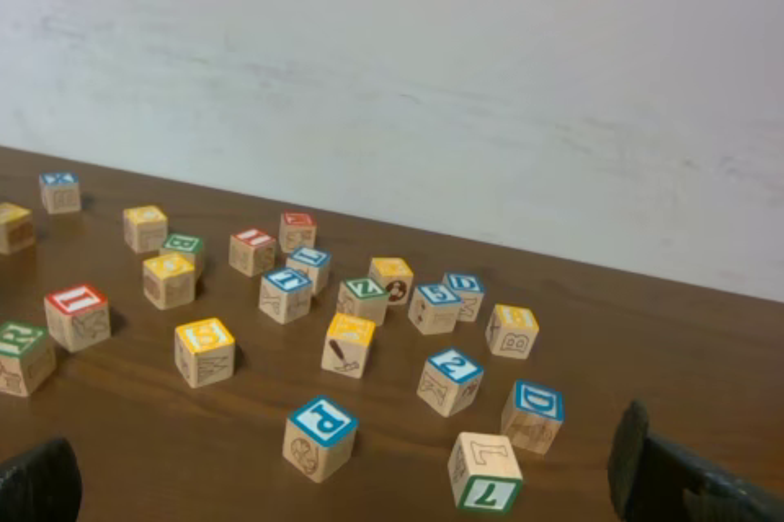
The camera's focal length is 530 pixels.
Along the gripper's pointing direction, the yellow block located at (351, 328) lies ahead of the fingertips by 10.2in.
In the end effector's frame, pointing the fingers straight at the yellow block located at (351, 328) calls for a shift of 0.2in right and 4.3in down.
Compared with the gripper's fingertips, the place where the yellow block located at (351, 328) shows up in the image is higher.
